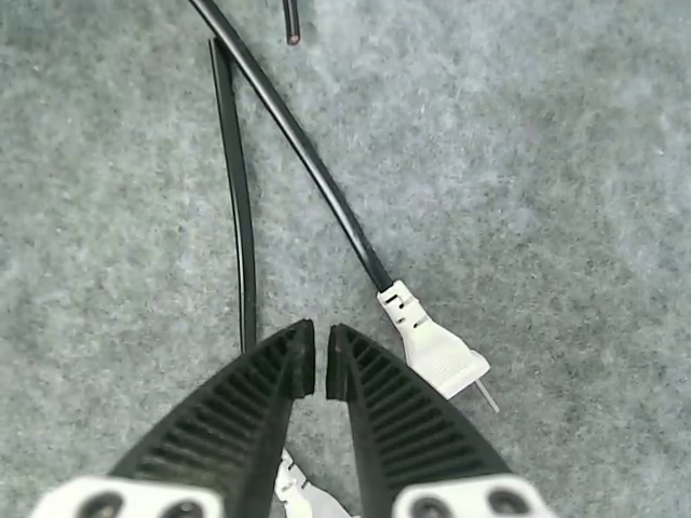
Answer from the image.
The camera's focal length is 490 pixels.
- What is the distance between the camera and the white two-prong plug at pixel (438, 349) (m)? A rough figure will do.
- 0.15 metres
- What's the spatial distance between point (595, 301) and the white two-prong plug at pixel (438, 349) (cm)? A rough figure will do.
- 6 centimetres
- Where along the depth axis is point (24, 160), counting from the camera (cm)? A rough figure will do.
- 15 centimetres
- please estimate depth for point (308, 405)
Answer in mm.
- 162 millimetres
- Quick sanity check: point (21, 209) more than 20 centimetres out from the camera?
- no
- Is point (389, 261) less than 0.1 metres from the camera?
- no
